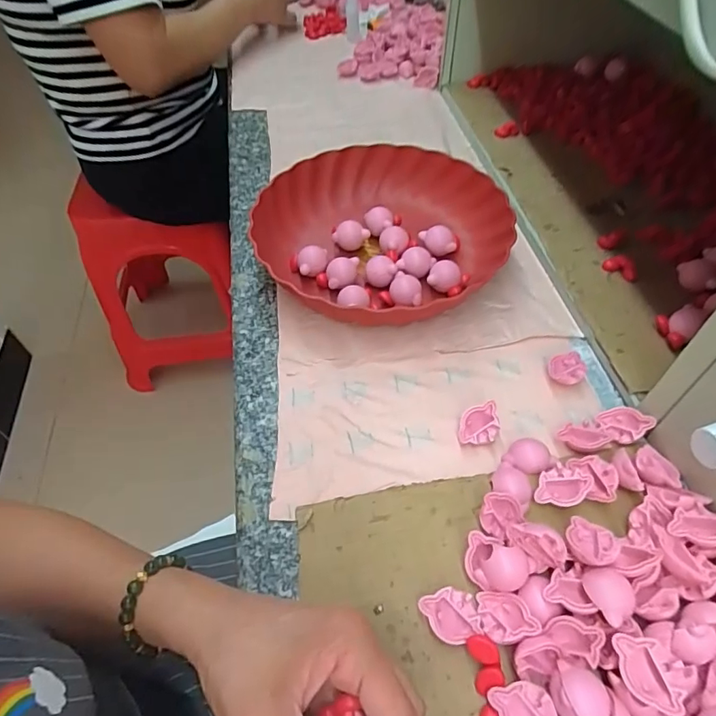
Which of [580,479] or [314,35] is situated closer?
[580,479]

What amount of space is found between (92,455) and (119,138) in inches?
38.10

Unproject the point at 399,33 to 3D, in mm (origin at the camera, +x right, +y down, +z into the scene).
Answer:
(70, -544, 830)

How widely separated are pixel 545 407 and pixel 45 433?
1.47 meters

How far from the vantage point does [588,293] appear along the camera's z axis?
452 millimetres

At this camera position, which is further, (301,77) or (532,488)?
(301,77)

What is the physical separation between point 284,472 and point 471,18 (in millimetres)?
722

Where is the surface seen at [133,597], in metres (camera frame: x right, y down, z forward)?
(-0.121, 0.130, 0.265)

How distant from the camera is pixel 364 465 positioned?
36.1 centimetres

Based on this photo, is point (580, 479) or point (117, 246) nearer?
point (580, 479)

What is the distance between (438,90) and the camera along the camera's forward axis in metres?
0.76

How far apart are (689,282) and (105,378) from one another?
136.7 cm

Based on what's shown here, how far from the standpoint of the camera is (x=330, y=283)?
461 mm

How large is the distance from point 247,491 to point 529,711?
0.707ft

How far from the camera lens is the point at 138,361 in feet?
4.32

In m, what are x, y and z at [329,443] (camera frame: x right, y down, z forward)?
(-0.022, 0.065, 0.373)

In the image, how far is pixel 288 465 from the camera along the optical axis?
36.4cm

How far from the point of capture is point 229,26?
890mm

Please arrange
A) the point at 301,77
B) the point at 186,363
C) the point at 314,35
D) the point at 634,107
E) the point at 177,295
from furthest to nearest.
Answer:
the point at 177,295 → the point at 186,363 → the point at 314,35 → the point at 301,77 → the point at 634,107

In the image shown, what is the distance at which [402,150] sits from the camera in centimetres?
55.5

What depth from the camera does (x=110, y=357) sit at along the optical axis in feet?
4.41

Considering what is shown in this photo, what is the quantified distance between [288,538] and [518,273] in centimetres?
33.2

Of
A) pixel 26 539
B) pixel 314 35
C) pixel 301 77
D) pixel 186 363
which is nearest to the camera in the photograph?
pixel 26 539
